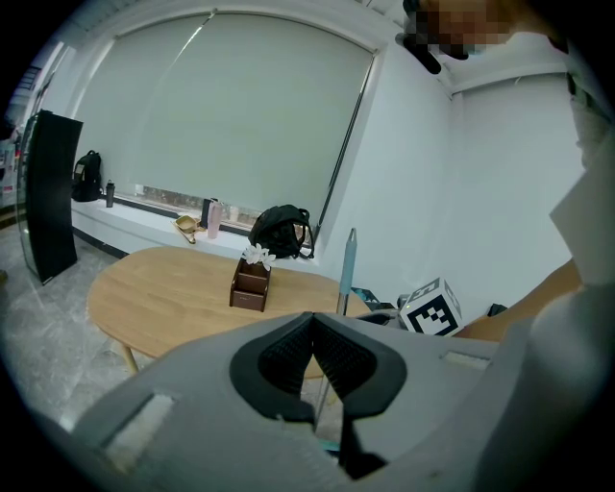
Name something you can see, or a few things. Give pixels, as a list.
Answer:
- broom (347, 269)

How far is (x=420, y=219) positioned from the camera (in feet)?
3.65

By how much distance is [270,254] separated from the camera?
0.90m

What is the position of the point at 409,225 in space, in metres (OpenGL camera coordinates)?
(0.859, 0.161, -1.103)

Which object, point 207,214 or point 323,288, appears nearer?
point 323,288

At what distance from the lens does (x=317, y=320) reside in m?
0.10

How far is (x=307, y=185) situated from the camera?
1.08m

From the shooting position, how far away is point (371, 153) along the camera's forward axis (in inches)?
34.38

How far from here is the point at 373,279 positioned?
1.16 metres

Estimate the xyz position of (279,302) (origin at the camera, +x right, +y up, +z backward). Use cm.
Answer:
(-10.2, -19.4, -45.7)

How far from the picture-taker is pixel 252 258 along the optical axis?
17.04 inches

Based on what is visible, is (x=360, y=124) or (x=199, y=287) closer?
(x=199, y=287)

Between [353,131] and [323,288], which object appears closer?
[323,288]

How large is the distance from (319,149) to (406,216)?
35.26 inches

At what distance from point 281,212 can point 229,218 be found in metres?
0.58

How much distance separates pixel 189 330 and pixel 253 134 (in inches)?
46.39

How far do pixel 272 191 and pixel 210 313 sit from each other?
923 mm

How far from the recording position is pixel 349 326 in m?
0.08
